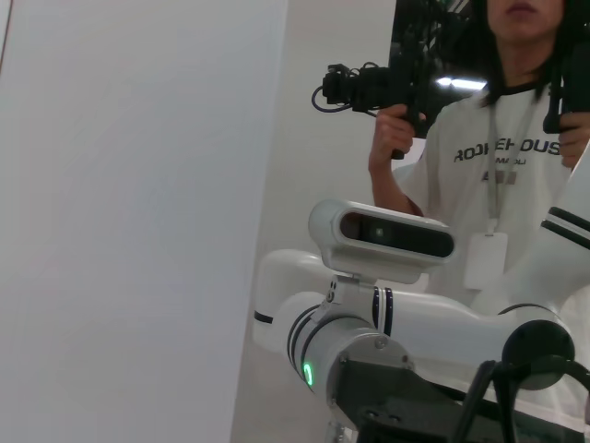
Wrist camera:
* **the point at <101, 185> depth value:** 77.8 centimeters
* **the point at <286, 166> distance from lens:** 142.2 centimeters
* **the point at <367, 36> distance from lens:** 150.5 centimeters
* **sensor-to-point at <227, 197> distance:** 80.8 centimeters
* **the point at <194, 304> depth from viewpoint:** 79.0 centimeters
* **lens-to-point at <25, 223> distance:** 75.7 centimeters
* **the point at <234, 237> depth (from camera):** 80.6 centimeters
* **the point at <227, 197> / the point at <286, 166> distance:** 62.9 centimeters
